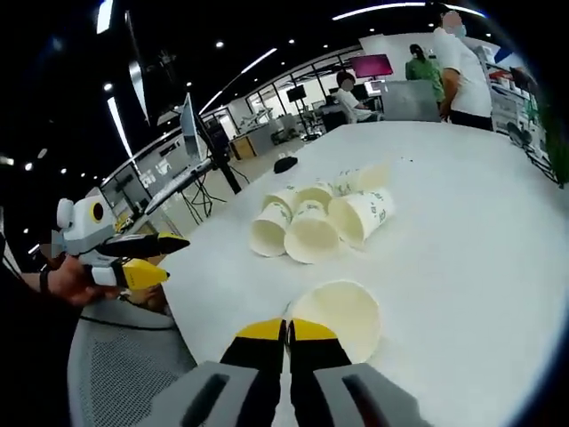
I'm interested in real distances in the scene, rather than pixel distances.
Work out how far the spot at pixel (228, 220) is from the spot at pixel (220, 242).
about 9.3cm

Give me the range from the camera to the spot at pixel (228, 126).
about 523.0cm

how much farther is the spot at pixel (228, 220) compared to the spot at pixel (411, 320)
about 34.9cm

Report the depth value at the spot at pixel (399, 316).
about 15.6cm

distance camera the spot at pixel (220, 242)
about 41.9cm

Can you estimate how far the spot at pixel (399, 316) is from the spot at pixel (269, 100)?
about 599.0cm

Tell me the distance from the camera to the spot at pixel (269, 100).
about 465.8cm

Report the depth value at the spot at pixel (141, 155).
about 425.9cm

